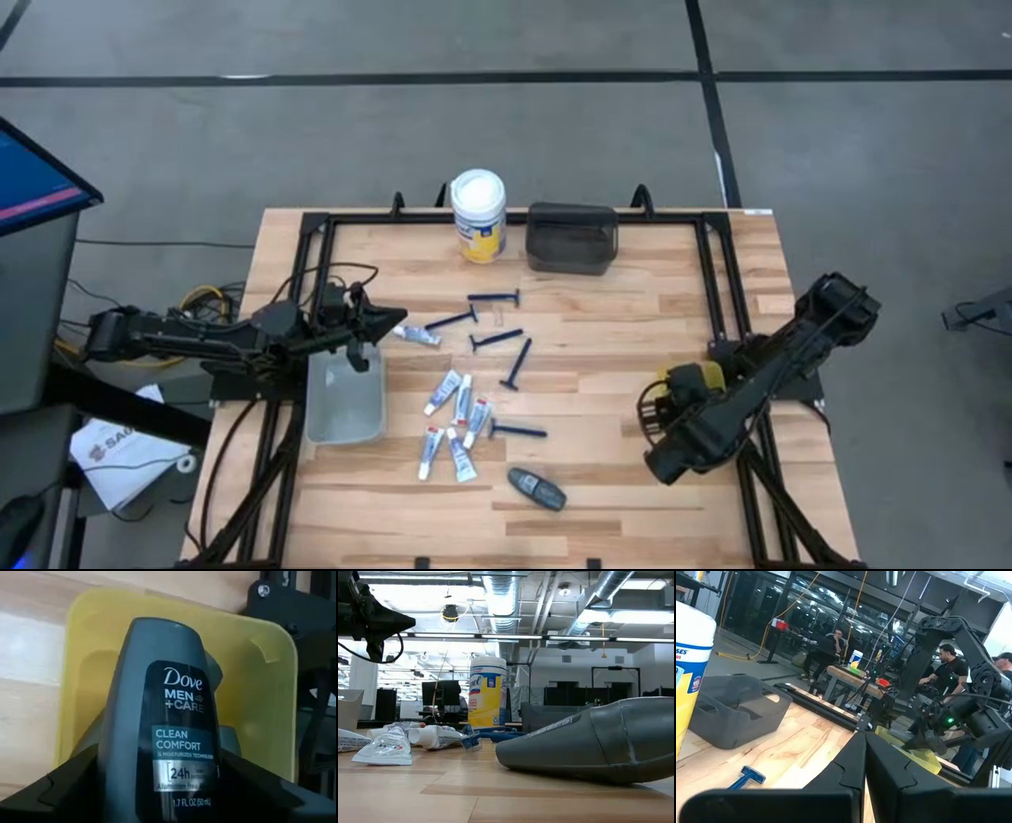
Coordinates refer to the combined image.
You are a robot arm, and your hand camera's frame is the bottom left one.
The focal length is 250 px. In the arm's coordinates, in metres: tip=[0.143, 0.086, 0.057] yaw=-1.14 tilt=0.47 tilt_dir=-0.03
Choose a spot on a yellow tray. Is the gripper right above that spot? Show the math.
Yellow tray: pixel (81, 665)
Spot straight below the gripper: (156, 755)
Error right in the image ≈ -0.031 m
Error up in the image ≈ 0.055 m
Image right, in the arm's axes = (cos(yaw), sin(yaw)) = (cos(-1.14), sin(-1.14)) = (0.418, -0.909)
Image up, in the arm's axes = (-sin(yaw), cos(yaw)) = (0.909, 0.418)
Move = error right * image right + error up * image up = -0.031 * (0.418, -0.909) + 0.055 * (0.909, 0.418) = (0.037, 0.051) m
Target = tip + move = (0.143, 0.086) + (0.037, 0.051) = (0.180, 0.137) m
Distance to move = sqrt(0.037^2 + 0.051^2) = 0.063 m
Lined up (within 0.02 m)? 0.063 >= 0.02, so no
